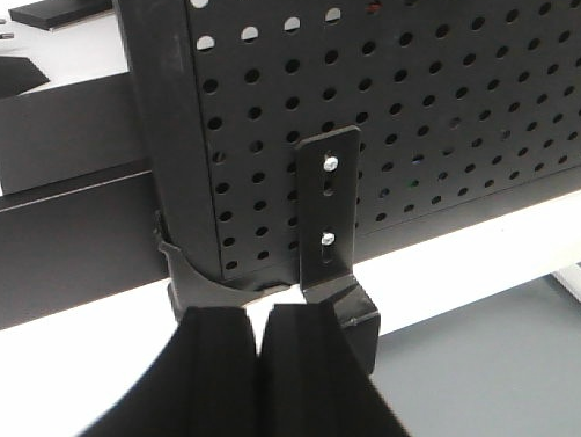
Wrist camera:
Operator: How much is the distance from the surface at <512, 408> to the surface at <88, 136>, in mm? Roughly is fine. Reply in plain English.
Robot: About 1050 mm, straight-line.
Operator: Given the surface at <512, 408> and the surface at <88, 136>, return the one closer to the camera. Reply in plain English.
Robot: The nearer one is the surface at <88, 136>.
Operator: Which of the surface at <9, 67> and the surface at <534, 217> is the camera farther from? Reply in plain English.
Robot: Probably the surface at <9, 67>.
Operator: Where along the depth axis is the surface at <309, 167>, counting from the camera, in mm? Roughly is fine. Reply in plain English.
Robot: 240 mm from the camera.
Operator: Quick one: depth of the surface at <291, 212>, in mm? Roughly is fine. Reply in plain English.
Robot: Around 258 mm.
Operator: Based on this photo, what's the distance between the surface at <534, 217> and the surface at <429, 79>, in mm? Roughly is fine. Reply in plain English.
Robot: It comes to 135 mm.
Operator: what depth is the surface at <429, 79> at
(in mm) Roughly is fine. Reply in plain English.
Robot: Around 239 mm.
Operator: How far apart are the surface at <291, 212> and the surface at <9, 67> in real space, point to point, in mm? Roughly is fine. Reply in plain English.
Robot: 274 mm or so.
